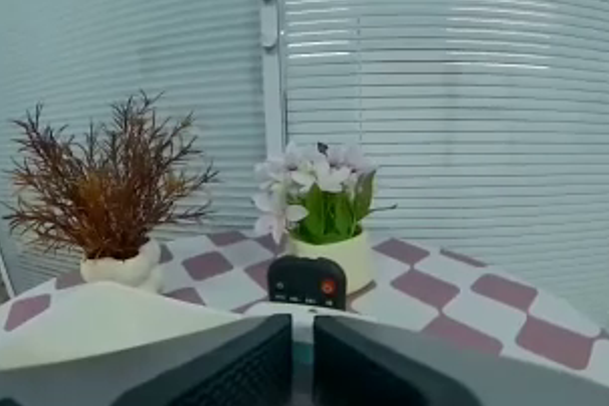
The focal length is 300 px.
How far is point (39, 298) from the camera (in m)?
0.350
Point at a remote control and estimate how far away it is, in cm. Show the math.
Position in the image: (306, 284)
Edges: (268, 276), (346, 285)
Apparent size = √((346 − 268)² + (285 − 276)²) = 79 px
Actual size ≈ 4.5 cm
Distance from the camera = focal length × actual size / apparent size = 300 × 4.5 / 79 = 17.1 cm
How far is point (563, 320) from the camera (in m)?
0.264
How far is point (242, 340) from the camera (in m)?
0.086
